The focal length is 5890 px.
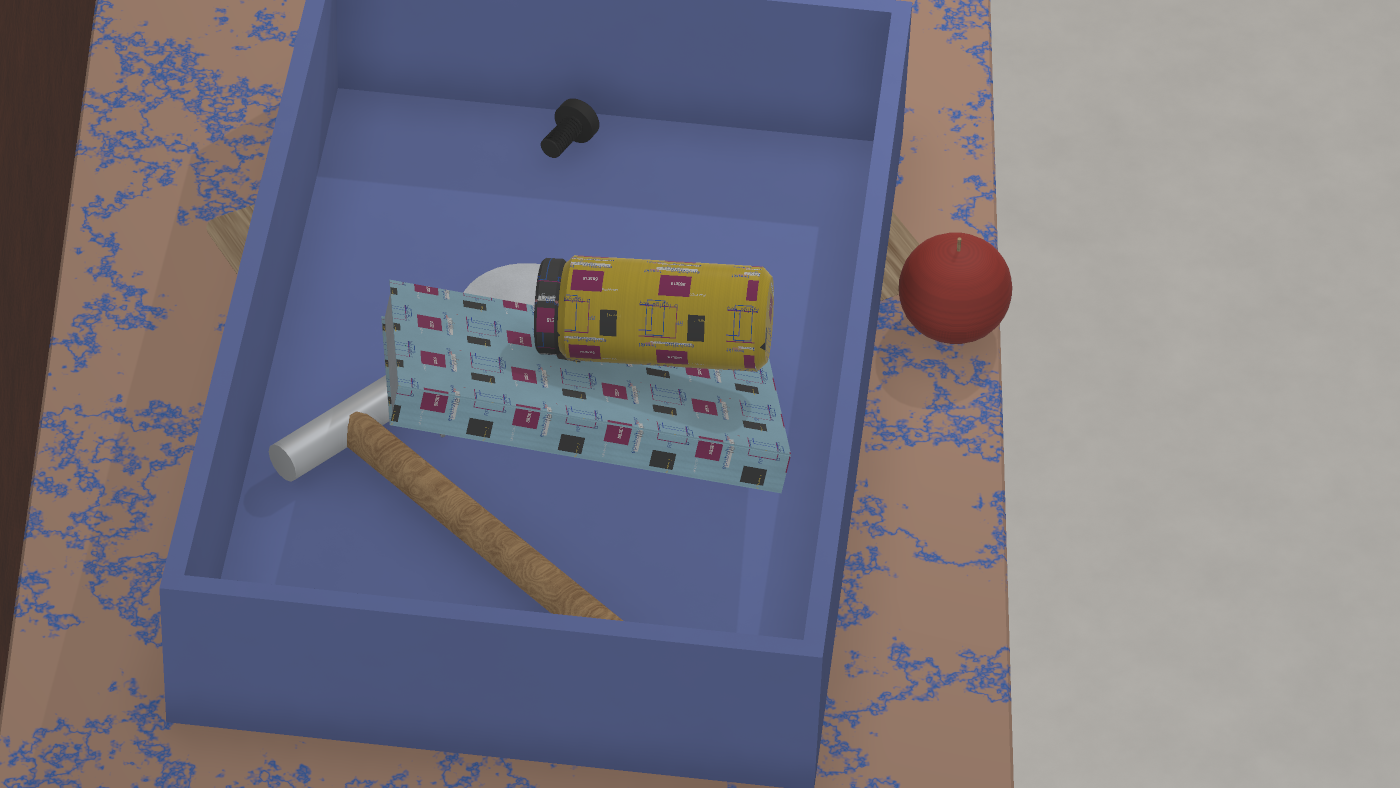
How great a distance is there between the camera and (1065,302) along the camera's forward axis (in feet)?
16.308

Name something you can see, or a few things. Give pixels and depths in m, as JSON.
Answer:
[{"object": "book", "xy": [571, 403], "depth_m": 3.668}, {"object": "hammer", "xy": [431, 495], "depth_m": 3.721}]

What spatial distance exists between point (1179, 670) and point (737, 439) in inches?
42.49

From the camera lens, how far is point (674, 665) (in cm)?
352.8

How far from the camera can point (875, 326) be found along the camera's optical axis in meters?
3.856

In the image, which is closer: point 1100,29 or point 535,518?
point 535,518

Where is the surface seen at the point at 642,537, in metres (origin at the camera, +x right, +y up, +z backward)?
(-0.036, -0.091, -3.737)

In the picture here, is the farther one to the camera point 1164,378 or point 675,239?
point 1164,378

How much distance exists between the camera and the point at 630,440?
3.659 m

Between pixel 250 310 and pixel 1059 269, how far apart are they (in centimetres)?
141.7

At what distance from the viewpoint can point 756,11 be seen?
393.8 cm

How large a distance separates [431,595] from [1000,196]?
1462 mm

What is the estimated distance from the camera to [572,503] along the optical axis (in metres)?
3.756

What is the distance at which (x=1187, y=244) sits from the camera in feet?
16.489

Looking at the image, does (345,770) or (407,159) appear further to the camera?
(407,159)

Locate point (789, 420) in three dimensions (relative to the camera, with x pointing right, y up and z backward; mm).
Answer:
(58, -17, -3815)

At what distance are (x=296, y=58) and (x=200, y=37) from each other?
8.26 inches

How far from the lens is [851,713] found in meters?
3.639
